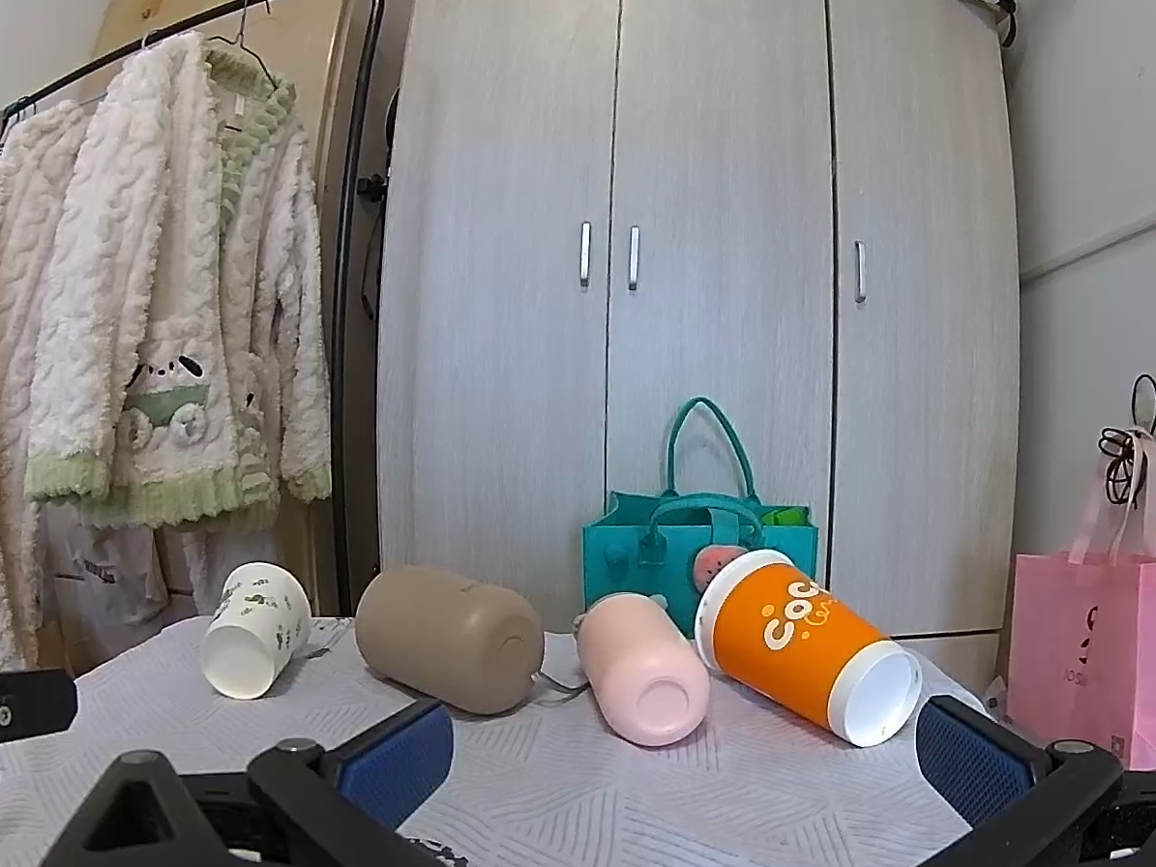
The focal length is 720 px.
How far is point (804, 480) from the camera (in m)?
1.102
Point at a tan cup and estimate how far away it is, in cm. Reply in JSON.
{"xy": [448, 639], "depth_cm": 38.1}
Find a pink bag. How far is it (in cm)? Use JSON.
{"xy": [1091, 656], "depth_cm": 81.9}
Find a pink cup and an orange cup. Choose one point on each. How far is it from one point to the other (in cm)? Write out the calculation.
Pink cup: pixel (646, 671), depth ≈ 35.9 cm
Orange cup: pixel (806, 646), depth ≈ 39.3 cm
Gap across the image ≈ 8.7 cm
Depth gap = 39.3 - 35.9 = 3.4 cm
Straight-line distance = sqrt(gap across the image^2 + depth gap^2) = sqrt(8.7^2 + 3.4^2) = 9.3 cm
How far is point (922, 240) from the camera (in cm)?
106.3
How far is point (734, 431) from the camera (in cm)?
107.3
